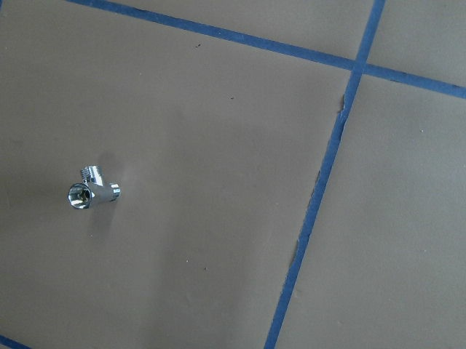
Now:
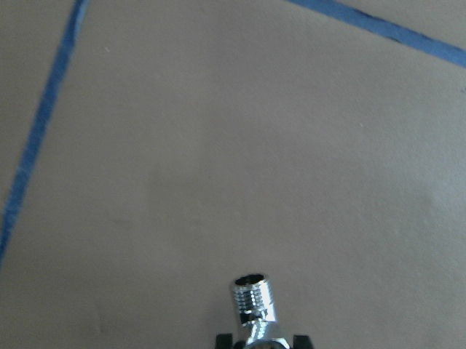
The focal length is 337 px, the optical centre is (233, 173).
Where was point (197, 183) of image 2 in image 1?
[55, 115]
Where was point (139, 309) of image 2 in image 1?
[29, 190]
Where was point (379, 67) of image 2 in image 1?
[148, 38]
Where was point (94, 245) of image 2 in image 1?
[5, 155]
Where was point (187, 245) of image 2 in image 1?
[51, 151]
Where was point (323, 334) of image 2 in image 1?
[127, 198]
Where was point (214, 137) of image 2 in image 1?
[62, 88]
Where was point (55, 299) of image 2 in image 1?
out of view
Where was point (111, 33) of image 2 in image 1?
[8, 36]
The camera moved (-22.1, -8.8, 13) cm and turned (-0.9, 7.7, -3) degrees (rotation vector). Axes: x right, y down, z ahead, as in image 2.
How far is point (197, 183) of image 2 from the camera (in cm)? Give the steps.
Same point in image 1: (55, 115)
Lens distortion: small
Corrected for the turn = (55, 115) rotated by (0.9, -7.7, 3) degrees = (-5, 93)
Parallax in x = -5 - 197 = -202 px
Pixels from centre = -5 - 233 = -238 px
Depth = (focal length * move right - pixels from centre * move ahead) / parallax = (337 * (-22.1) - (-238) * 13) / (-202) = (-7447.7 - (-3094)) / (-202) = -4353.7 / (-202) = 21.6 cm
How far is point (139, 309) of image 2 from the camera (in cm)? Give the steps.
Same point in image 1: (29, 190)
Lens distortion: small
Corrected for the turn = (29, 190) rotated by (0.9, -7.7, 3) degrees = (-39, 173)
Parallax in x = -39 - 139 = -178 px
Pixels from centre = -39 - 233 = -272 px
Depth = (focal length * move right - pixels from centre * move ahead) / parallax = (337 * (-22.1) - (-272) * 13) / (-178) = (-7447.7 - (-3536)) / (-178) = -3911.7 / (-178) = 22.0 cm
